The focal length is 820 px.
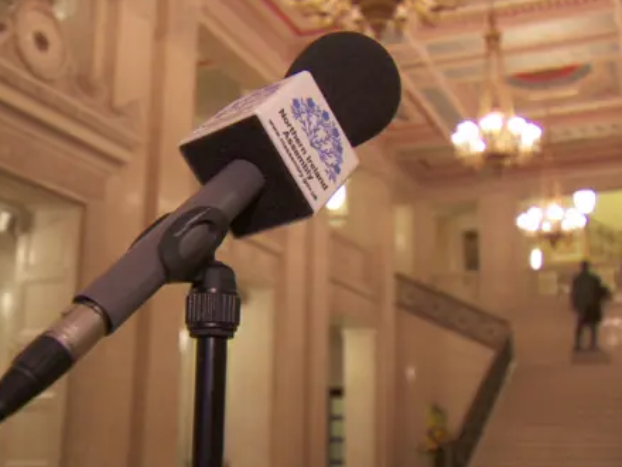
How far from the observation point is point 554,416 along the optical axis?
13.7 m

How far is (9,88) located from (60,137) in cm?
76

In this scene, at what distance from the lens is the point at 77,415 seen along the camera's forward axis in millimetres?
7326

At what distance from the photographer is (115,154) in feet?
26.4

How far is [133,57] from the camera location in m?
8.47

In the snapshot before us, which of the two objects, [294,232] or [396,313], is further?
[396,313]

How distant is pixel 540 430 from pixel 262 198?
12.5 meters

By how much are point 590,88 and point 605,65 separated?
0.84 metres

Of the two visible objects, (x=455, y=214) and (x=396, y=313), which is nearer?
(x=396, y=313)

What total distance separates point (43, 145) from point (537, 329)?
1250 centimetres

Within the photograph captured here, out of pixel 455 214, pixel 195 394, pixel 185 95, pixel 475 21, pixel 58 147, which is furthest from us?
pixel 455 214

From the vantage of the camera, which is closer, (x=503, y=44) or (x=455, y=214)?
(x=503, y=44)

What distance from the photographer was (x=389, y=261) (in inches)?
614

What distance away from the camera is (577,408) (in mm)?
13793

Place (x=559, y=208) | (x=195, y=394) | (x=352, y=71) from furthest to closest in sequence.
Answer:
(x=559, y=208)
(x=352, y=71)
(x=195, y=394)

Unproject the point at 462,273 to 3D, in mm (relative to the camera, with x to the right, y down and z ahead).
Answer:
(3442, 912, 18363)

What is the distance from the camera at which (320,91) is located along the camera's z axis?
6.26 ft

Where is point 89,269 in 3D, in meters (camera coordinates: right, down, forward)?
(-2.03, 0.33, 7.61)

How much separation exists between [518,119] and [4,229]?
6127 mm

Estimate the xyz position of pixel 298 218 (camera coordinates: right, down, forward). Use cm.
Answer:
(-3, -3, 183)

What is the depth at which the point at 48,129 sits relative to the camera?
7.32 meters

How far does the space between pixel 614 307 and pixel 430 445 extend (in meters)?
5.73

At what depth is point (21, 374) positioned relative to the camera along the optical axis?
4.24 ft
